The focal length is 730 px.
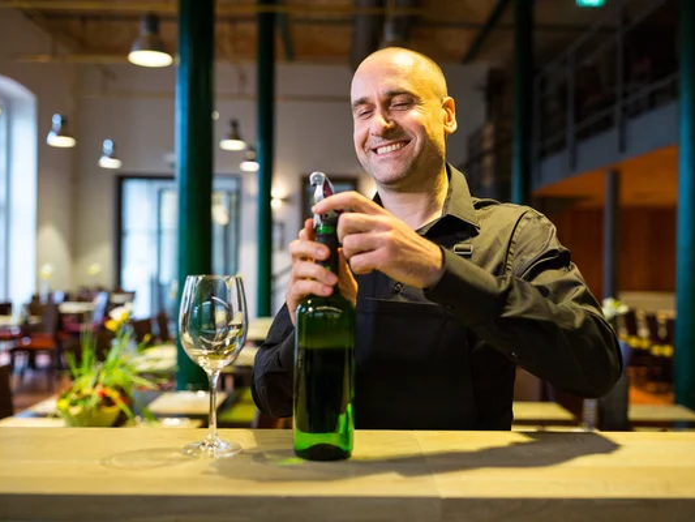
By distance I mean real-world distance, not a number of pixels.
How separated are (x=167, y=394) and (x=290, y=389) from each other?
2674mm

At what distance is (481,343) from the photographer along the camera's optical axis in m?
1.32

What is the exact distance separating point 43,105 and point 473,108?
26.4ft

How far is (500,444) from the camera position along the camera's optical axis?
1.05 metres

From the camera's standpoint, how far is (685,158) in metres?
4.91

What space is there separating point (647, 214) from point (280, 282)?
7935mm

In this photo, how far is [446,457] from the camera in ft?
3.18

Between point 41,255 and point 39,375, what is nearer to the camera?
point 39,375

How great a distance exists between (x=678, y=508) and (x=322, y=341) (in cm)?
46

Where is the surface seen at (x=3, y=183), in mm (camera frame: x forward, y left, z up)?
(11931, 5542, 1250)

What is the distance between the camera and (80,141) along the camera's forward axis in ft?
47.1

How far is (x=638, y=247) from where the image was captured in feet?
51.4

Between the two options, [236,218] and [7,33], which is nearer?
[7,33]

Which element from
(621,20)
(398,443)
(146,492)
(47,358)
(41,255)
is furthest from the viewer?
(41,255)

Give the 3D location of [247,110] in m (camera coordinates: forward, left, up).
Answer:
(14.61, 1.99, 2.99)

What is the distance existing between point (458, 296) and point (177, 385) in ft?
12.1

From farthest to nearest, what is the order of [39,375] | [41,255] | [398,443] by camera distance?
[41,255]
[39,375]
[398,443]

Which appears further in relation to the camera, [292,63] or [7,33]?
[292,63]

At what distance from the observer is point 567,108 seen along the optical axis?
10.2 metres

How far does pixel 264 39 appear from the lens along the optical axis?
30.6 feet

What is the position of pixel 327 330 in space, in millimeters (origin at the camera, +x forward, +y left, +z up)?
(969, 26, -92)

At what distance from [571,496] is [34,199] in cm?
1289

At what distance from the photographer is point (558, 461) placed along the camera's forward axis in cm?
95
